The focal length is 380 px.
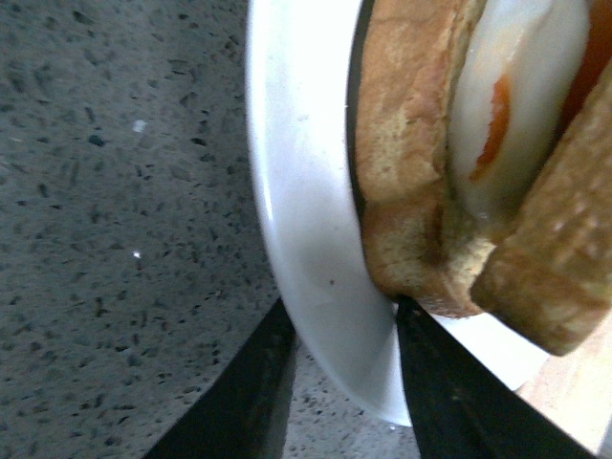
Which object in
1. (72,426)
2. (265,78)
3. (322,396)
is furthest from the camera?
(322,396)

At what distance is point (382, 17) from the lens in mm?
80

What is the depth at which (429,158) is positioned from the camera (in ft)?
0.256

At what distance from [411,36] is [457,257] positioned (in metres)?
0.048

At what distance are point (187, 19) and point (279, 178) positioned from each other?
0.127 ft

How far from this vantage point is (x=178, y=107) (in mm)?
76

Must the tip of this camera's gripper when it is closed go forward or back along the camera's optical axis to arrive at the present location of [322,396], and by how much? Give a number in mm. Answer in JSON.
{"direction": "forward", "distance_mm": 22}

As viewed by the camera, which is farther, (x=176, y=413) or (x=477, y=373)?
(x=176, y=413)

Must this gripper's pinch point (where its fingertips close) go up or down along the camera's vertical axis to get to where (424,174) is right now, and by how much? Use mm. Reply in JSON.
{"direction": "up", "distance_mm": 31}

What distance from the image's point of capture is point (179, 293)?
0.086 metres

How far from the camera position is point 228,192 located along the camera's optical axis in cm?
8.6

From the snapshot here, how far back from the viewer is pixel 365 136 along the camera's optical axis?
8.5 centimetres

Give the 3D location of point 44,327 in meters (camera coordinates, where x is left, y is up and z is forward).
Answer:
(0.049, -0.017, 0.072)

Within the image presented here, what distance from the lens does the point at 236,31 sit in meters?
0.080

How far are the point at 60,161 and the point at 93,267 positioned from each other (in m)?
0.021

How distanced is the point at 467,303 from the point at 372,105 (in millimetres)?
54

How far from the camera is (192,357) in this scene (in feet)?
0.301

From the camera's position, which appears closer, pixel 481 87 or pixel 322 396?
pixel 481 87

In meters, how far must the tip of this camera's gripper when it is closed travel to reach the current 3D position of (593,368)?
0.274

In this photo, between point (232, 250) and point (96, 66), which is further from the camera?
point (232, 250)

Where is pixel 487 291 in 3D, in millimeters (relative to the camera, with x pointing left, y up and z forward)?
(-32, -10, 67)

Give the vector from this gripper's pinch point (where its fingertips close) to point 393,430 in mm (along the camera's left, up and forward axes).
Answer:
(-26, -62, 53)

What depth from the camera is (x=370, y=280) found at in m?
0.092

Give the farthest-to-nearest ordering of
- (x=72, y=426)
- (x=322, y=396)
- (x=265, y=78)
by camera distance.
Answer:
(x=322, y=396)
(x=72, y=426)
(x=265, y=78)

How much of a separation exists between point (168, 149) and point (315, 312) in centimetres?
4.3

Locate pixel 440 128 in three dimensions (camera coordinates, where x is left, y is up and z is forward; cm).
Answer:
(-2.7, 2.1, 7.6)

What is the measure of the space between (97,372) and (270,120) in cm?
6.3
